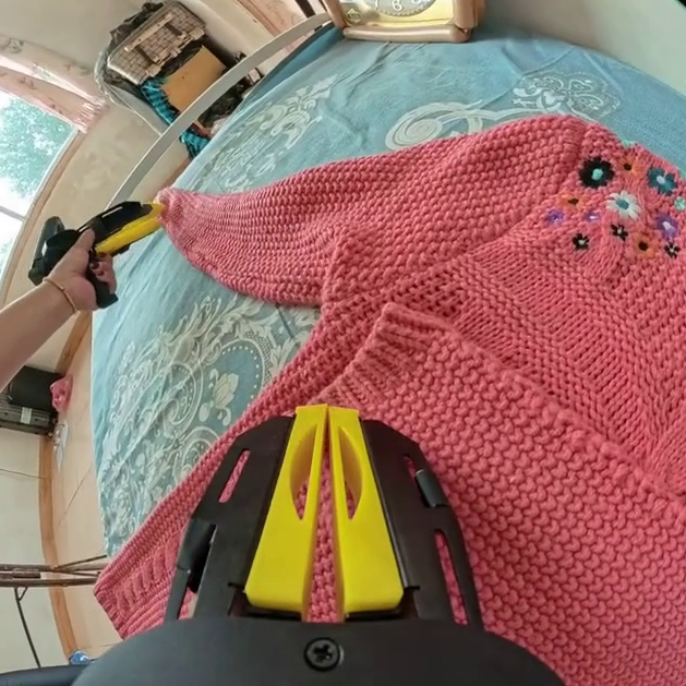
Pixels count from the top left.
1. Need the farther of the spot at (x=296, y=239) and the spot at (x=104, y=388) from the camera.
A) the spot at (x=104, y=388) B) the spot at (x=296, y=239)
A
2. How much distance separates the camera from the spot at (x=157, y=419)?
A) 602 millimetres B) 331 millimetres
B
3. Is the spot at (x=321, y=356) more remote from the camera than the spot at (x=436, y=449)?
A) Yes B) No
A
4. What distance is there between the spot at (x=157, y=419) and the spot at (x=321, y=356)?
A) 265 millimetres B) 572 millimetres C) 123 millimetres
A
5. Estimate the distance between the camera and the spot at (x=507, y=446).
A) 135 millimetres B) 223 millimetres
A
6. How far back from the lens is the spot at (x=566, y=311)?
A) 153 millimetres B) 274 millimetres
A
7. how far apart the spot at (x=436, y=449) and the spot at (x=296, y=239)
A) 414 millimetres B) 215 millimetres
B
